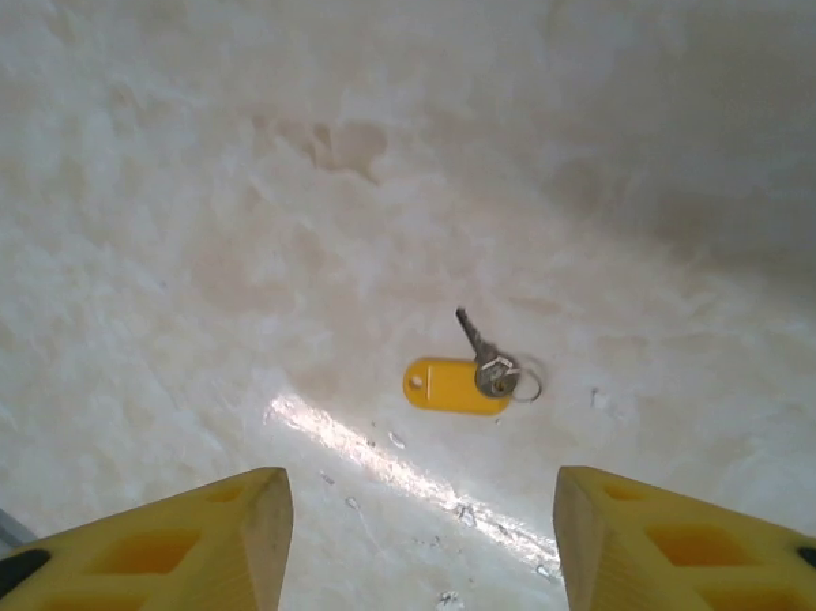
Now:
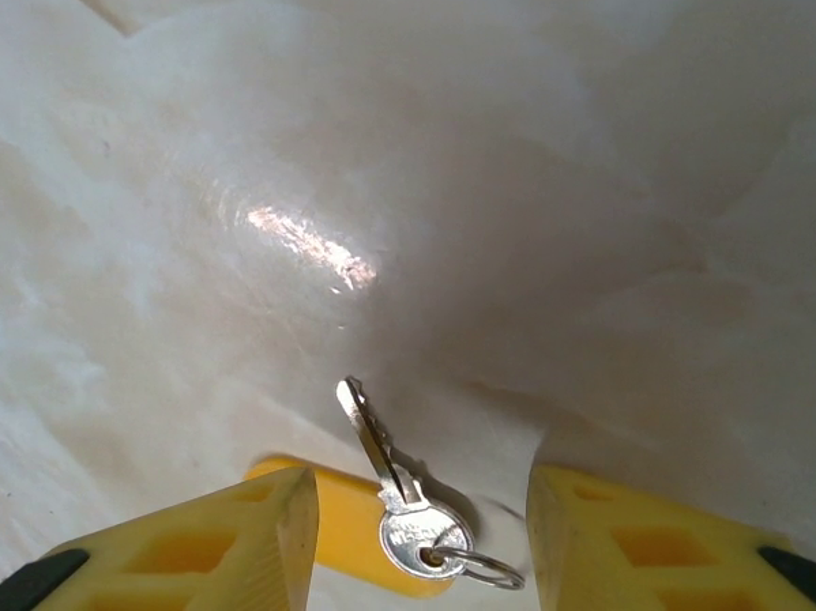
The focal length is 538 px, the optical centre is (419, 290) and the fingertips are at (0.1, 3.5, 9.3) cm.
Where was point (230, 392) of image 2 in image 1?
[401, 330]
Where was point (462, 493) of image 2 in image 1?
[512, 354]
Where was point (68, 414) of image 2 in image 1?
[304, 364]
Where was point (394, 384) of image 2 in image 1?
[481, 306]
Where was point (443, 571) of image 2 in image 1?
[505, 392]
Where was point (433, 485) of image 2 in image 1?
[500, 351]
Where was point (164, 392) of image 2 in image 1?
[365, 338]
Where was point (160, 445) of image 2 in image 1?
[356, 370]
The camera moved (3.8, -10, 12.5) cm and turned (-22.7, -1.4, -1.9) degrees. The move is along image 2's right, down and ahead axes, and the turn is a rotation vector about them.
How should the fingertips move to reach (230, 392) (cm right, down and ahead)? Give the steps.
Match in image 1: (401, 330)
Lens distortion: small
Corrected for the turn = (401, 330) rotated by (22.7, 1.4, 1.9) degrees = (416, 110)
Parallax in y = 110 - 392 = -282 px
Pixels from centre = 110 - 290 = -180 px
Depth = (focal length * move down - pixels from centre * move ahead) / parallax = (538 * (-10) - (-180) * 12.5) / (-282) = (-5380 - (-2250)) / (-282) = -3130 / (-282) = 11.1 cm
Right of the camera = (x - centre x) * depth / focal length = (230 - 419) * 11.1 / 538 = -3.9 cm
Down from the camera = (y - centre y) * depth / focal length = (392 - 290) * 11.1 / 538 = 2.1 cm
From the fingertips = (right, down, depth) - fingertips = (-3.9, 2.1, 11.1) - (0.1, 3.5, 9.3) = (-4.0, -1.4, 1.8) cm
Would the fingertips close on that exact spot? no
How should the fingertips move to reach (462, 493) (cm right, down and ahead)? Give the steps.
Match in image 1: (512, 354)
Lens distortion: small
Corrected for the turn = (512, 354) rotated by (22.7, 1.4, 1.9) degrees = (530, 140)
Parallax in y = 140 - 493 = -353 px
Pixels from centre = 140 - 290 = -150 px
Depth = (focal length * move down - pixels from centre * move ahead) / parallax = (538 * (-10) - (-150) * 12.5) / (-353) = (-5380 - (-1875)) / (-353) = -3505 / (-353) = 9.9 cm
Right of the camera = (x - centre x) * depth / focal length = (462 - 419) * 9.9 / 538 = 0.8 cm
Down from the camera = (y - centre y) * depth / focal length = (493 - 290) * 9.9 / 538 = 3.7 cm
From the fingertips = (right, down, depth) - fingertips = (0.8, 3.7, 9.9) - (0.1, 3.5, 9.3) = (0.7, 0.2, 0.6) cm
Would the fingertips close on that exact spot? yes
